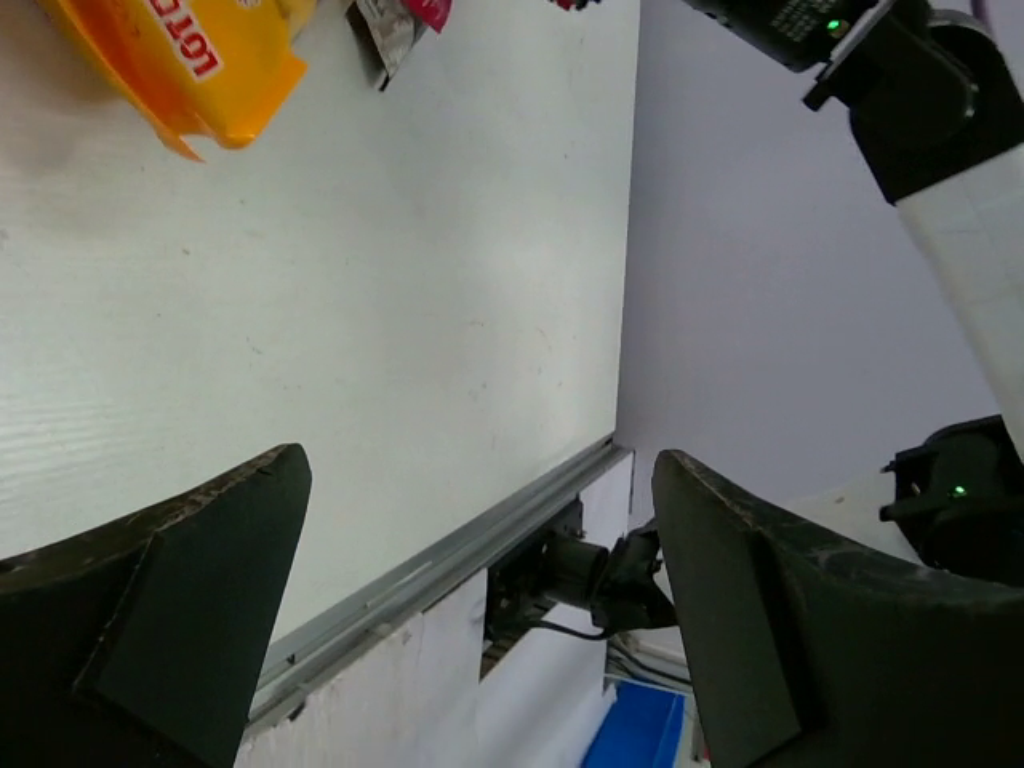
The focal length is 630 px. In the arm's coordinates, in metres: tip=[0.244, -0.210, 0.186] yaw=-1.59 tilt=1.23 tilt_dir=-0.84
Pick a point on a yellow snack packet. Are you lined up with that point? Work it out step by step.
Yellow snack packet: at (208, 68)
Where the gripper would land if lowered straight down: (62, 399)
Offset right in the picture ≈ 0.014 m
Offset up in the picture ≈ 0.104 m
Picture right, in the arm's axes = (cos(yaw), sin(yaw)) = (cos(-1.59), sin(-1.59)) = (-0.019, -1.000)
Picture up, in the arm's axes = (-sin(yaw), cos(yaw)) = (1.000, -0.019)
Move = offset right × picture right + offset up × picture up = 0.014 × (-0.019, -1.000) + 0.104 × (1.000, -0.019) = (0.104, -0.016) m
New position = tip + move = (0.244, -0.210) + (0.104, -0.016) = (0.348, -0.226) m
Distance to move = √(0.104² + (-0.016)²) = 0.105 m
Lined up (within 0.02 m)? 0.105 ≥ 0.02, so no
